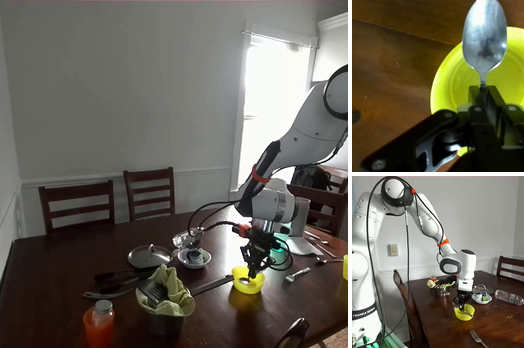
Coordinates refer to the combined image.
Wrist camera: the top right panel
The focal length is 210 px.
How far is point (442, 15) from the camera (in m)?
0.205
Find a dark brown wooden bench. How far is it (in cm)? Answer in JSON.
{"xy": [360, 72], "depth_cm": 21.2}
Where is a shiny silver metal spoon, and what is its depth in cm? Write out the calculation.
Position in the image: (484, 35)
Opposite edges: (462, 37), (506, 41)
Size in pixels = √((506 - 462)² + (41 - 37)²) = 44 px
True size ≈ 3.3 cm
Distance from the camera = focal length × true size / size in pixels = 210 × 3.3 / 44 = 15.8 cm
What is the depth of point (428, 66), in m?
0.214
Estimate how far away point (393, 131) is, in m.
0.226
